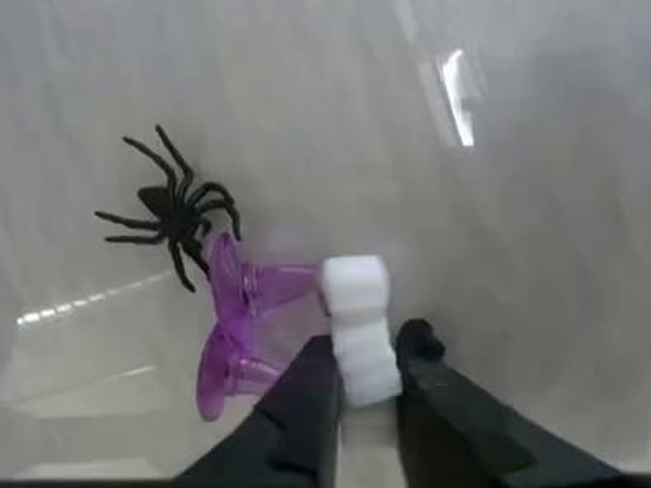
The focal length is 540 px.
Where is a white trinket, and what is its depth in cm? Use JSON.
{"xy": [360, 325], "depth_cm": 9.0}
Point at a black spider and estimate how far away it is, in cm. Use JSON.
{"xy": [172, 210], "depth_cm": 9.1}
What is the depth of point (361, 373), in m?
0.090
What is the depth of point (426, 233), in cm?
7.9
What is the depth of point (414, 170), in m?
0.077
